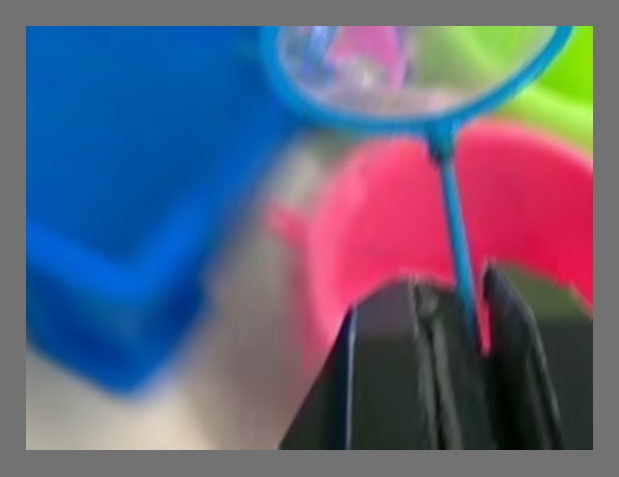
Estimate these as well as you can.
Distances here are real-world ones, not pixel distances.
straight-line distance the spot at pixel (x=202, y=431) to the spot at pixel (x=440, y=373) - 198 millimetres.
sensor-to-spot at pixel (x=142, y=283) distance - 229 millimetres.
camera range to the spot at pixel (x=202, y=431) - 257 millimetres.
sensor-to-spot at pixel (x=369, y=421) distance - 65 millimetres.
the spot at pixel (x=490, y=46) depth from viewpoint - 167 millimetres.
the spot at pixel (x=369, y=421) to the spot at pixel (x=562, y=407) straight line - 16 millimetres.
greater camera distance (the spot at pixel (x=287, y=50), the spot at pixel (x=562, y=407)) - The spot at pixel (x=287, y=50).
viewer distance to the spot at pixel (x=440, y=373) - 71 millimetres.
